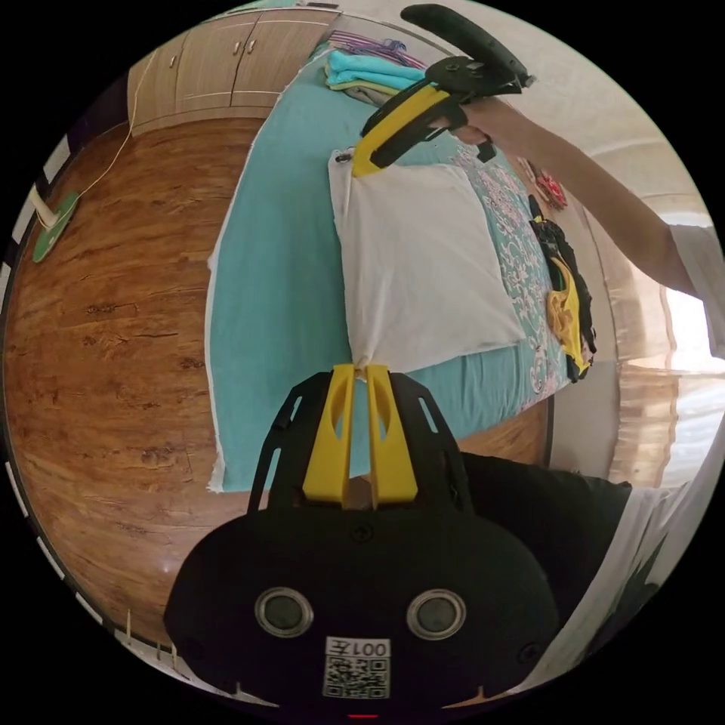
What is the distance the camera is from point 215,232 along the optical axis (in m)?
0.62

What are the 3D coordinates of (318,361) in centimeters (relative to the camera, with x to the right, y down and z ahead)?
(-4.7, -0.8, 20.7)

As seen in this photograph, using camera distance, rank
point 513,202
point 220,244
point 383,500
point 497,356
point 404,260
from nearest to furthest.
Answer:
1. point 383,500
2. point 220,244
3. point 404,260
4. point 497,356
5. point 513,202

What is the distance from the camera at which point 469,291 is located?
28.9 centimetres

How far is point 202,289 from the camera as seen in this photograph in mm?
612

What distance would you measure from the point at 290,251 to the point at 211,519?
3.131 ft

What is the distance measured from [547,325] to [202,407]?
1188 mm

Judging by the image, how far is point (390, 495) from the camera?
6.1cm

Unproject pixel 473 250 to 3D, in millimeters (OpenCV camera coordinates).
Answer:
(195, -213, 319)

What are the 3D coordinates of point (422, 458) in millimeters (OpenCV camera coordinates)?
(21, 32, 72)

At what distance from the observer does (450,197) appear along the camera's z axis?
304 mm

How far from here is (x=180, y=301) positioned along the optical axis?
1.885 ft

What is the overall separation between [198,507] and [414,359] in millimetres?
929

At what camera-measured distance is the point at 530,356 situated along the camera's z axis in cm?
41.6

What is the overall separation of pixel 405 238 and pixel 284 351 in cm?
20.8

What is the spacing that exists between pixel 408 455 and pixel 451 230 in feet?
1.22

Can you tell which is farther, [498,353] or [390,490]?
[498,353]

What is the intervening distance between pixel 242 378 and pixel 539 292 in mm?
828

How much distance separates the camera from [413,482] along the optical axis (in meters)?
0.06

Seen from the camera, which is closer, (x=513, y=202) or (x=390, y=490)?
(x=390, y=490)

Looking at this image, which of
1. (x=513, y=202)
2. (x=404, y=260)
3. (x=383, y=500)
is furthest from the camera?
(x=513, y=202)

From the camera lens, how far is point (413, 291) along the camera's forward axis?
246 mm

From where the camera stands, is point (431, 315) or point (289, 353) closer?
point (289, 353)
